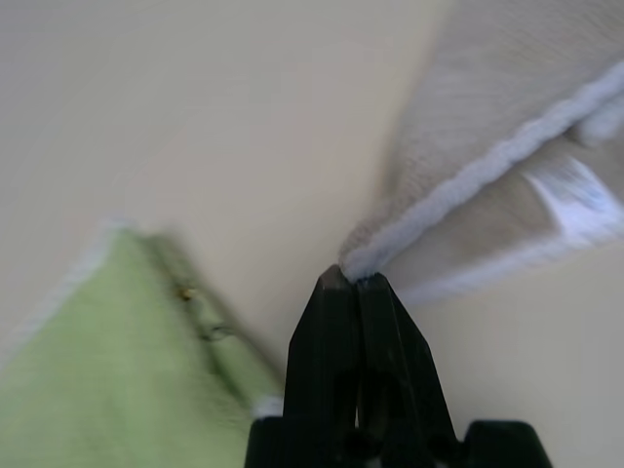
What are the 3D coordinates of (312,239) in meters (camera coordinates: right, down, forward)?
(0.001, 0.000, 0.224)

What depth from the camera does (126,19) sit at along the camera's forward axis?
380 mm

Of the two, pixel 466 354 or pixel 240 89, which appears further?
pixel 240 89

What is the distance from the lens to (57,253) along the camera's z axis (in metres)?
0.28

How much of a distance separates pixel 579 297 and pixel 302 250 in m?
0.14

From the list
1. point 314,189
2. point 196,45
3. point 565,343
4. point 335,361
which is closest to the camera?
point 335,361

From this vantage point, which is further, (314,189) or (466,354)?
(314,189)

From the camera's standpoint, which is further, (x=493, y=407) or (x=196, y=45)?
(x=196, y=45)

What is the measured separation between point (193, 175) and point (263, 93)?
7.9 cm

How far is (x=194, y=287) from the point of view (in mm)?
207

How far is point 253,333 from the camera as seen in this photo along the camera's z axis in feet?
0.70

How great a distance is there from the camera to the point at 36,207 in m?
0.31

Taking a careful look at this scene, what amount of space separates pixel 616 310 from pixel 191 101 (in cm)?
29.9

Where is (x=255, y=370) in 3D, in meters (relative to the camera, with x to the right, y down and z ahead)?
(-0.025, 0.060, 0.177)

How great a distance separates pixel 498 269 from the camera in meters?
0.16

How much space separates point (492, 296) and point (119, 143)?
0.29m

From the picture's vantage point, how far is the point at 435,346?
178 millimetres

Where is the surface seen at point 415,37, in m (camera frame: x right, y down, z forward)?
(0.070, -0.136, 0.256)

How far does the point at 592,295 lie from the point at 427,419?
14.2cm

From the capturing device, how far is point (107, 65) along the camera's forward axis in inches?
14.14

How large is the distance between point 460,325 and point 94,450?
174 millimetres

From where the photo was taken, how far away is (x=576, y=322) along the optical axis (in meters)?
0.16

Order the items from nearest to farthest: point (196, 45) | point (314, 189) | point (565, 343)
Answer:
point (565, 343)
point (314, 189)
point (196, 45)
